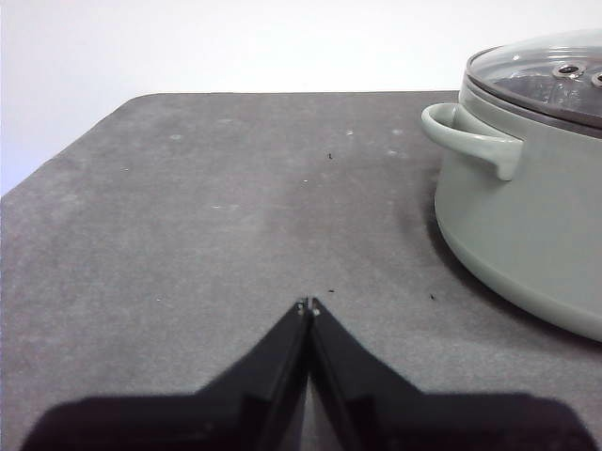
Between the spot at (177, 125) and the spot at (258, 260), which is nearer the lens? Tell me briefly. The spot at (258, 260).
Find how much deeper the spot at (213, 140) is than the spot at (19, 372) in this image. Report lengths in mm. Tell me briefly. About 313 millimeters.
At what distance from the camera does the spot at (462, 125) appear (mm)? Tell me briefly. Approximately 277 millimeters.
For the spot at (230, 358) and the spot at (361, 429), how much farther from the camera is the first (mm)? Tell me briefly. Just about 200 millimeters.
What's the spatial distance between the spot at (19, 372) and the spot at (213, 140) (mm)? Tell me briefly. Somewhere around 377 millimeters.
